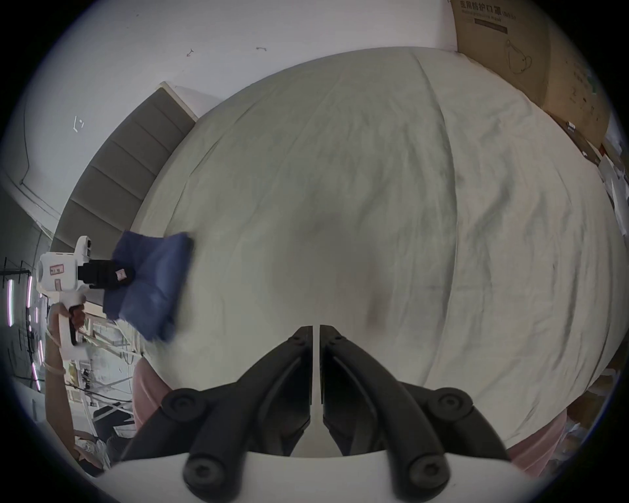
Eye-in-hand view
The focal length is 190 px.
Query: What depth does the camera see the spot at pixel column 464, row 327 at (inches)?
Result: Maybe 4.2 in.
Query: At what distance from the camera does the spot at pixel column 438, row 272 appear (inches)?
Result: Maybe 5.1 in.
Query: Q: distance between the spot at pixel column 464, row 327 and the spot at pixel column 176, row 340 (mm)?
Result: Somewhere around 339 mm.
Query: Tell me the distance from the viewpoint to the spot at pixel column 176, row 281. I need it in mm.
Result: 231 mm or so.
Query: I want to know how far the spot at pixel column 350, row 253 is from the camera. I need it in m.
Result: That's 0.163 m.
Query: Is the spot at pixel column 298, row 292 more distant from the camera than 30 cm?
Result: No.
